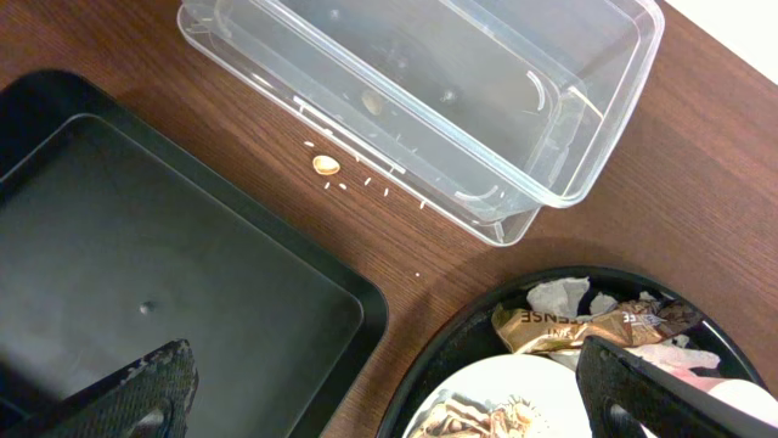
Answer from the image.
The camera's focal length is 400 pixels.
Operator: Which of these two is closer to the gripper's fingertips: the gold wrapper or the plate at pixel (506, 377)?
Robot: The plate
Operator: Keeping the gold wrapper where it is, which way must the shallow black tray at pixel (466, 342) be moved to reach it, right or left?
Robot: Right
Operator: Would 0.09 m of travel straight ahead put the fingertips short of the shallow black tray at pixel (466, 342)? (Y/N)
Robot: Y
